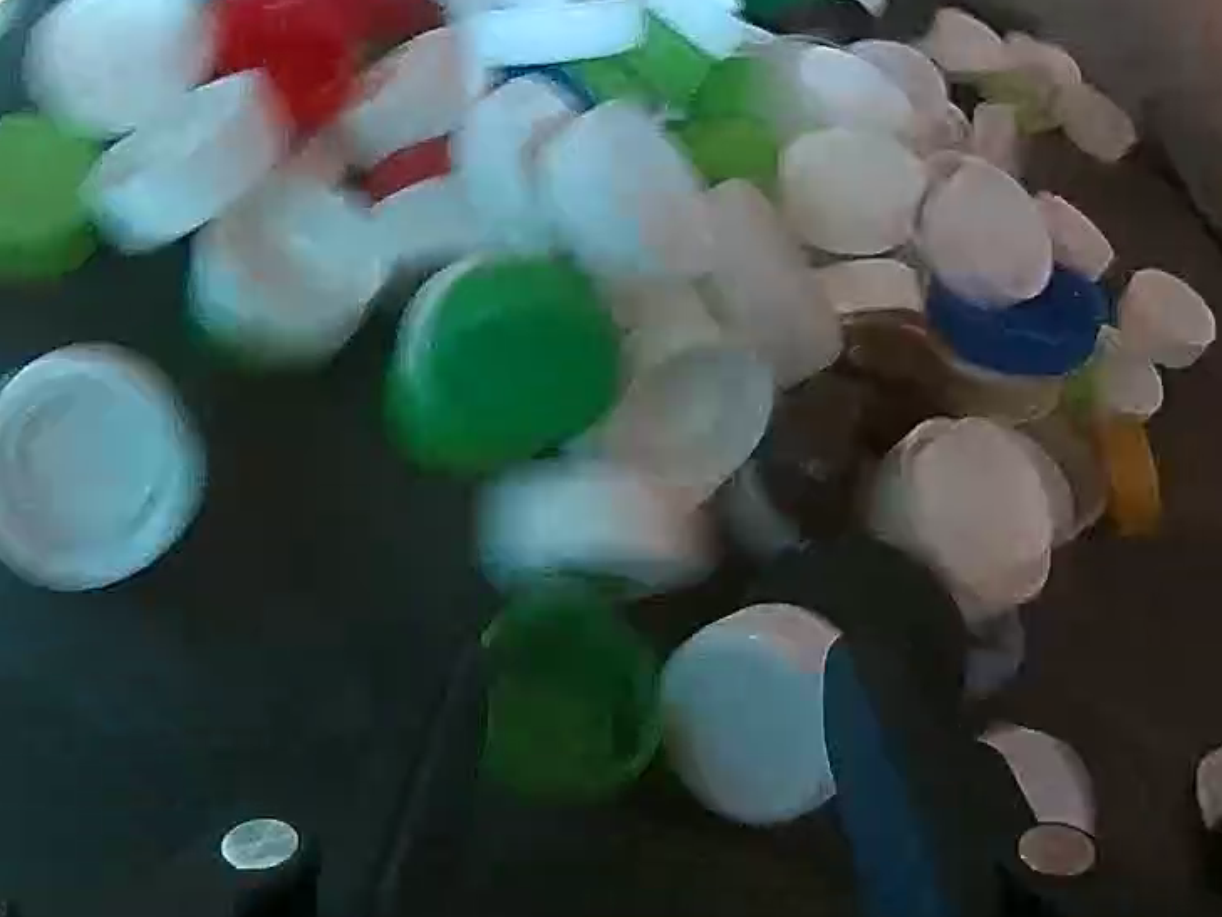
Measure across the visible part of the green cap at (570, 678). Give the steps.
Physical size ≈ 3.1 cm
Edges: (570, 582), (570, 802)
Apparent size = 802 - 582 = 220 px
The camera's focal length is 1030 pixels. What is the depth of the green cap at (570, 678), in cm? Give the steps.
Distance = focal length × physical size / apparent size = 1030 × 3.1 / 220 = 14.5 cm
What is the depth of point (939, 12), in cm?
34.2
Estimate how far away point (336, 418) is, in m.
0.156
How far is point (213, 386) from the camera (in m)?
0.150
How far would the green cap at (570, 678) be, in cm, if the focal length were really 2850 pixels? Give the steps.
Distance = focal length × physical size / apparent size = 2850 × 3.1 / 220 = 40.2 cm
